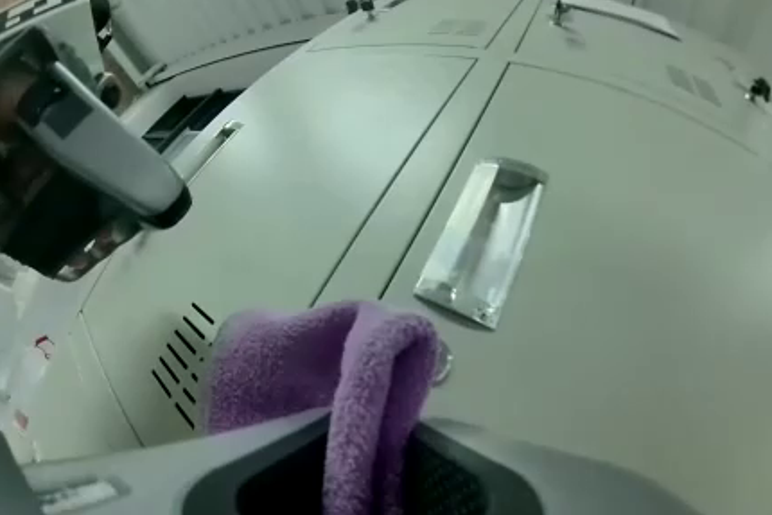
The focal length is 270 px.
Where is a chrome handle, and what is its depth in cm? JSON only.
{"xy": [474, 259], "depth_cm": 13.5}
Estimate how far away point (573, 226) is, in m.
0.128
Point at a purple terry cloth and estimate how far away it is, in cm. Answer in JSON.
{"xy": [363, 359], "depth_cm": 7.9}
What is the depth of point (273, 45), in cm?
173.8
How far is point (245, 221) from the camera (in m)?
0.193
